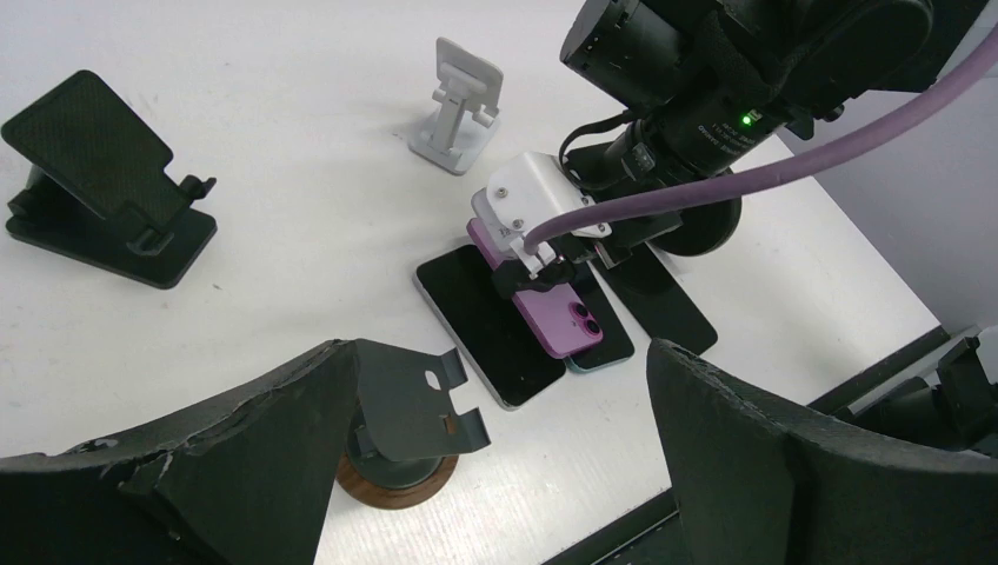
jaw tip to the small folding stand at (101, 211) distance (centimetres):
30
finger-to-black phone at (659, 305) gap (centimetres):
40
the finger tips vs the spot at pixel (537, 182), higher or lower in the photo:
lower
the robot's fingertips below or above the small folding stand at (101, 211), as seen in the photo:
below
